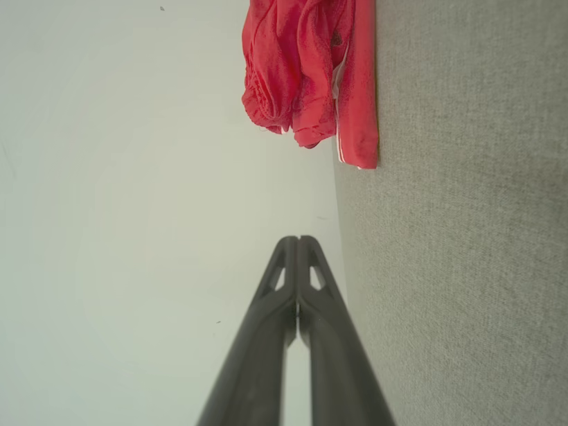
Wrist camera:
Q: What depth would a depth sensor at the camera report for point column 240, row 215?
A: 0.597 m
Q: need distance point column 249, row 249 to point column 274, row 181
A: 0.128 m
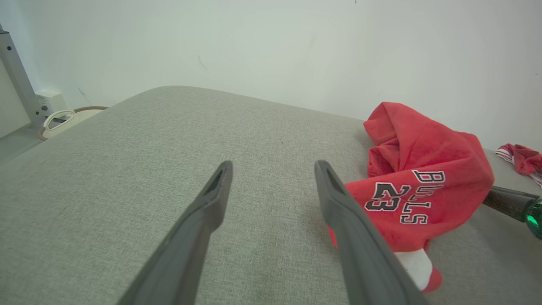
Q: What depth would a depth sensor at the camera report for point column 272, row 12?
A: 0.508 m
Q: need distance point column 471, row 288 to point column 379, row 55
A: 0.544 m
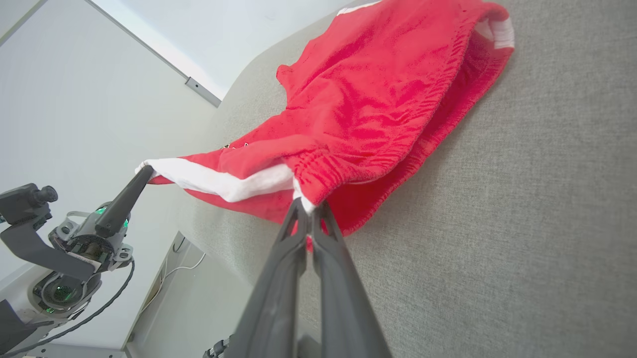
Q: What depth would a depth sensor at the camera report for point column 192, row 14?
A: 0.743 m
Q: need distance point column 495, row 222 to point column 492, row 70
A: 0.095 m
